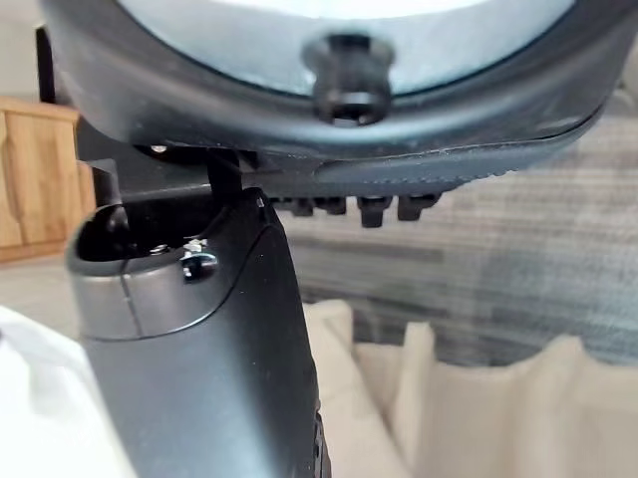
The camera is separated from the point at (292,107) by 53 mm.
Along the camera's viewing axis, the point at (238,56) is 50 mm out.
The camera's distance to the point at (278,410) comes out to 67 mm.
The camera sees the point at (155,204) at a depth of 60 mm.
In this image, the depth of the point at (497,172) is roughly 75 mm.
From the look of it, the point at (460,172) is 74 mm from the camera.
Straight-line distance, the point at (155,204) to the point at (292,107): 33 mm.
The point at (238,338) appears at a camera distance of 59 mm.
